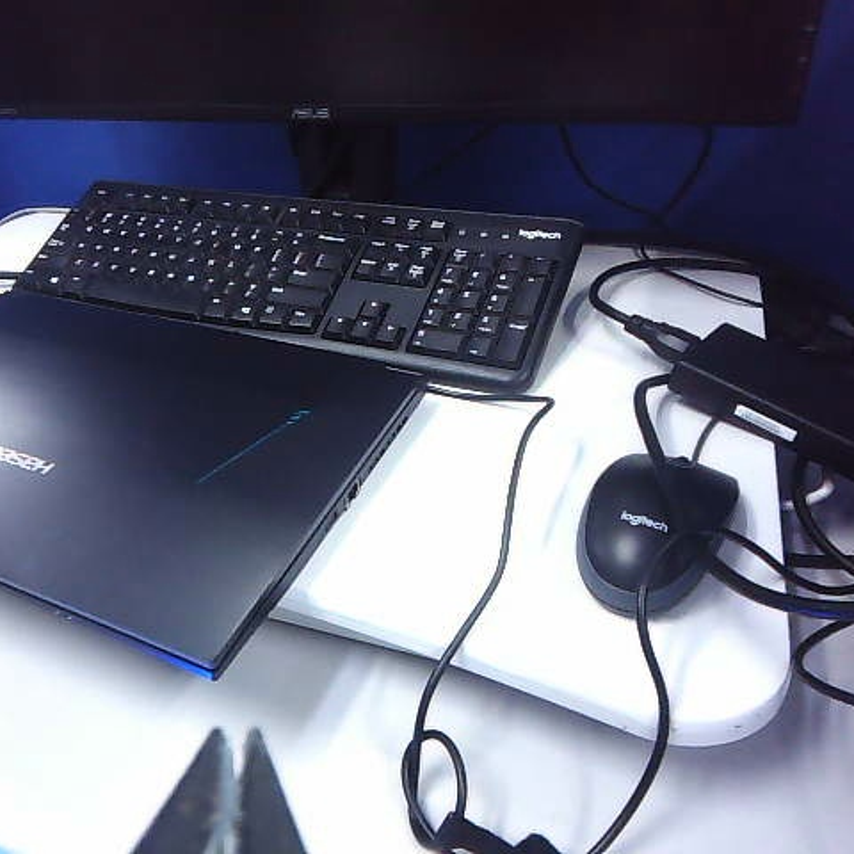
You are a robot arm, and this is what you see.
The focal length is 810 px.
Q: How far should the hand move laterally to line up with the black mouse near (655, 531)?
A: Right: 15.6 cm
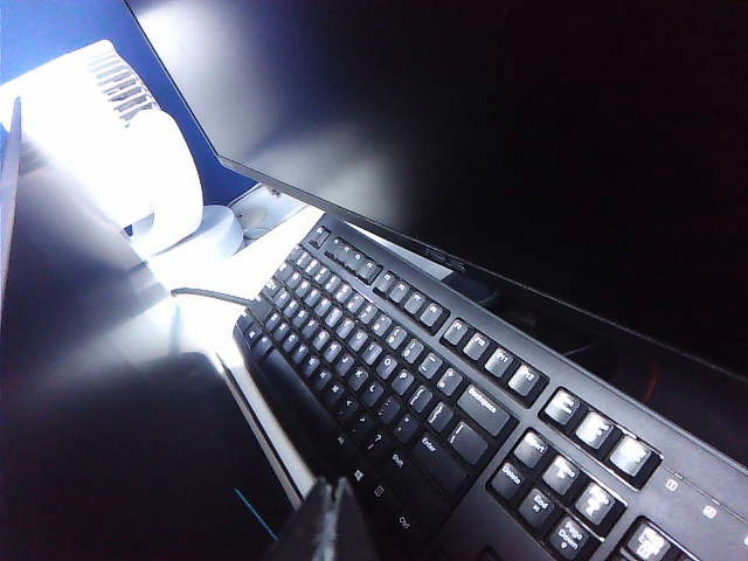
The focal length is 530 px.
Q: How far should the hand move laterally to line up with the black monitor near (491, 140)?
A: Right: 4.5 cm
